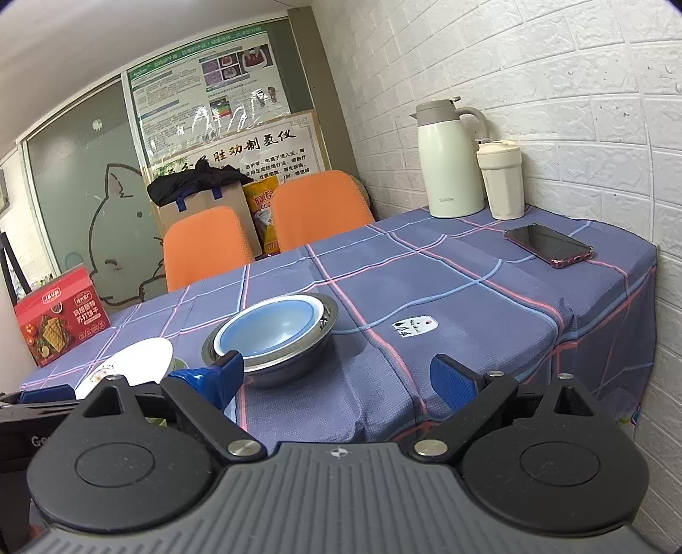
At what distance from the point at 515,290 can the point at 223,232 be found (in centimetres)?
100.2

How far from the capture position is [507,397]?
0.07 meters

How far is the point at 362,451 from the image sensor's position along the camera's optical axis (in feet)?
0.18

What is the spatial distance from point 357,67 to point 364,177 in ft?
1.90

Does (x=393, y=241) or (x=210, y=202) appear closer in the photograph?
(x=393, y=241)

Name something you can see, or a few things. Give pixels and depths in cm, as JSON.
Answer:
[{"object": "phone", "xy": [547, 244], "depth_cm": 38.1}]

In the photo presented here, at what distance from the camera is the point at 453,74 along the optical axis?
0.61m

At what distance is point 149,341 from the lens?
338mm

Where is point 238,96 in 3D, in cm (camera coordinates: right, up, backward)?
(-50.8, 91.6, -136.2)

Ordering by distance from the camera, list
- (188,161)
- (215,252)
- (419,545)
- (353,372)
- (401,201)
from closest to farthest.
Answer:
(419,545)
(353,372)
(215,252)
(401,201)
(188,161)

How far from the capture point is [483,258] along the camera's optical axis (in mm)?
405

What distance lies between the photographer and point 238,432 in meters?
0.06

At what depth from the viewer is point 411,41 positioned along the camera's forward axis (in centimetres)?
69.0

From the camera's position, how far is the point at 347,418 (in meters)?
0.23

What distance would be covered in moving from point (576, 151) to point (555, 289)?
305 millimetres

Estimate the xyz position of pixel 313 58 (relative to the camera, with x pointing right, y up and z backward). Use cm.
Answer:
(-13.6, 114.6, -136.7)

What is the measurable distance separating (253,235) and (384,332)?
3.850 feet

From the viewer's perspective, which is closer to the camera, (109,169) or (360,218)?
(360,218)
